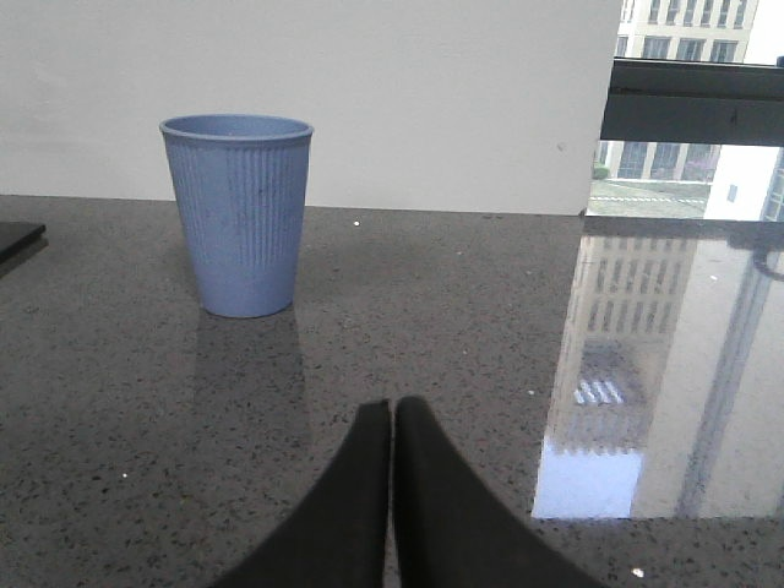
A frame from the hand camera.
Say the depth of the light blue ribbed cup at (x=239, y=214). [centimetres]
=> around 31.5 centimetres
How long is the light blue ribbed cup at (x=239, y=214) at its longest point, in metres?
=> around 0.124 metres
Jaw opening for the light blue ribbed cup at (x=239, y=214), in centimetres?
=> around 6.6 centimetres
